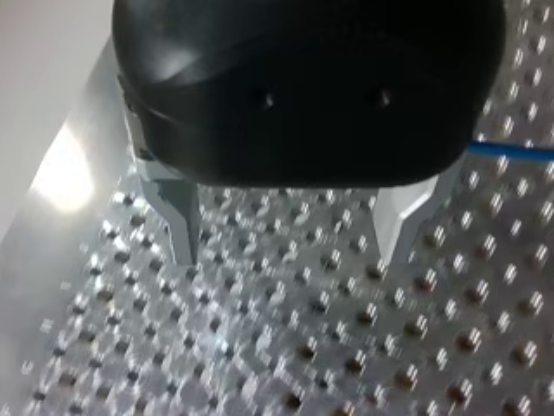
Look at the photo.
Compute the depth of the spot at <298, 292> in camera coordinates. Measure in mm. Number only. 232
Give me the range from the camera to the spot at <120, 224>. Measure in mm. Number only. 265
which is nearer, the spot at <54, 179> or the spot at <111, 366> spot at <111, 366>
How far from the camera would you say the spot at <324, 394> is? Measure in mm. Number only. 211
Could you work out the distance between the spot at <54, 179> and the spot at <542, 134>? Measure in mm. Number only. 245
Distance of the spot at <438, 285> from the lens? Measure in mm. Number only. 224
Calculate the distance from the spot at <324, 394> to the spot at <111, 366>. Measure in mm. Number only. 96
